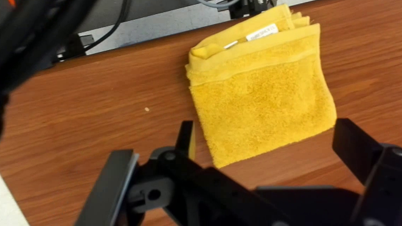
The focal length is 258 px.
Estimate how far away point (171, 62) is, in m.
0.320
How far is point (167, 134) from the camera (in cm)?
34.8
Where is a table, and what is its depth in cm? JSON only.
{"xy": [87, 120], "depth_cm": 31.8}
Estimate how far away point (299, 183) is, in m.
0.419
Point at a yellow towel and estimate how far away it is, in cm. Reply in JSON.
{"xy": [264, 102], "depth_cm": 34.6}
